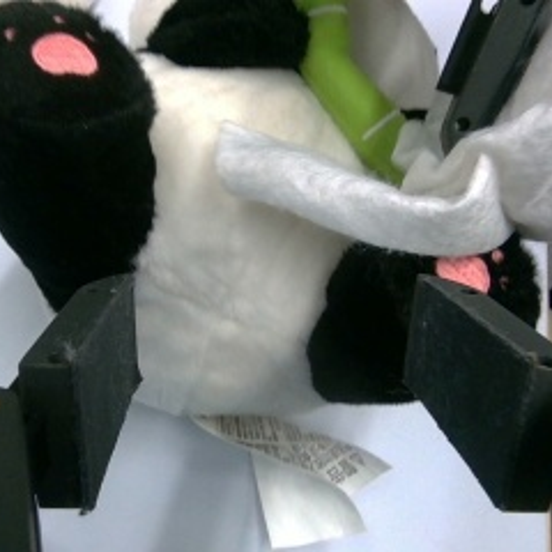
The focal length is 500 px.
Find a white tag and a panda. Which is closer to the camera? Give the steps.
White tag: pixel (295, 449), depth ~ 20.1 cm
Panda: pixel (226, 256), depth ~ 13.5 cm
Comparison: 13.5 < 20.1
Closer: panda
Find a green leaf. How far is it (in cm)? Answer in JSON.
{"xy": [341, 79], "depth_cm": 14.8}
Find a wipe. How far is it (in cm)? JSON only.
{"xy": [341, 189], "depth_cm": 11.1}
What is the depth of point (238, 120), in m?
0.14
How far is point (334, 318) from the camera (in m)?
0.13
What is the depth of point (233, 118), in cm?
13.8
